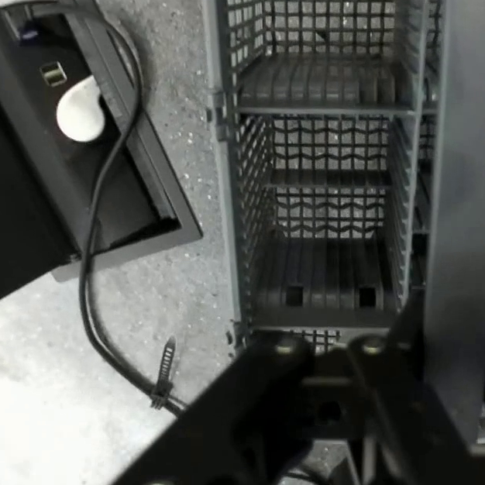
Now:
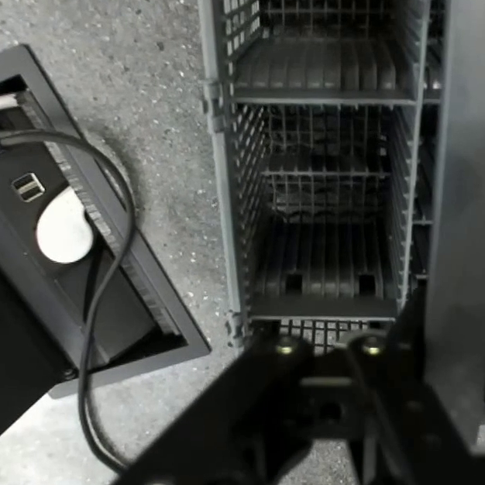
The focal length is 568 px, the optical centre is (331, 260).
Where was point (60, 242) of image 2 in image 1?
[75, 124]
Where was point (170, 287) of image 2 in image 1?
[169, 168]
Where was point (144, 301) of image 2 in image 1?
[145, 185]
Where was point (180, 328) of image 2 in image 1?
[175, 212]
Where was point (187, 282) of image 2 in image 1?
[183, 163]
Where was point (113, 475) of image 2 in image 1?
[106, 369]
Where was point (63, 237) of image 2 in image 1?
[79, 120]
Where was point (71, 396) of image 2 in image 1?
[74, 280]
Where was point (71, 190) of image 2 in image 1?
[90, 76]
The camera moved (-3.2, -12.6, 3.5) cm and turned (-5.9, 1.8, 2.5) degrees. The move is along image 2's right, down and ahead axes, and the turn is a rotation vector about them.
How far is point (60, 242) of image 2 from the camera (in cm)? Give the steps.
In image 1: (75, 124)
Lens distortion: small
Without the rotation = (75, 124) rotated by (5.9, -1.8, -2.5) degrees = (38, 70)
Disparity in y = 70 - 242 = -172 px
Pixels from centre = 70 - 260 = -190 px
Depth = (focal length × move down - pixels from centre × move ahead) / disparity = (568 × (-12.6) - (-190) × 3.5) / (-172) = (-7156.8 - (-665)) / (-172) = -6491.8 / (-172) = 37.7 cm
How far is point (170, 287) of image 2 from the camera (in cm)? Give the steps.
In image 1: (169, 168)
Lens distortion: small
Without the rotation = (169, 168) rotated by (5.9, -1.8, -2.5) degrees = (140, 113)
Disparity in y = 113 - 287 = -174 px
Pixels from centre = 113 - 260 = -147 px
Depth = (focal length × move down - pixels from centre × move ahead) / disparity = (568 × (-12.6) - (-147) × 3.5) / (-174) = (-7156.8 - (-514.5)) / (-174) = -6642.3 / (-174) = 38.2 cm
